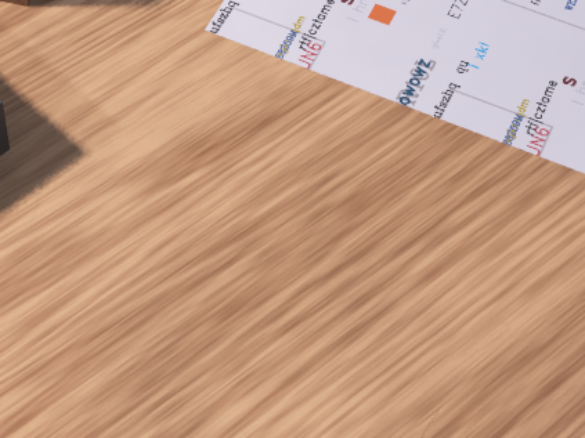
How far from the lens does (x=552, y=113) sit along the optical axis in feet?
1.864

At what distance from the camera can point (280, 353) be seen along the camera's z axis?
499 mm

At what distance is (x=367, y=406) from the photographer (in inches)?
19.25

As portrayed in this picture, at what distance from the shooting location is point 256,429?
0.481 metres

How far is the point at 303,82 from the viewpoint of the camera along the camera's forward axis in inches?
22.43
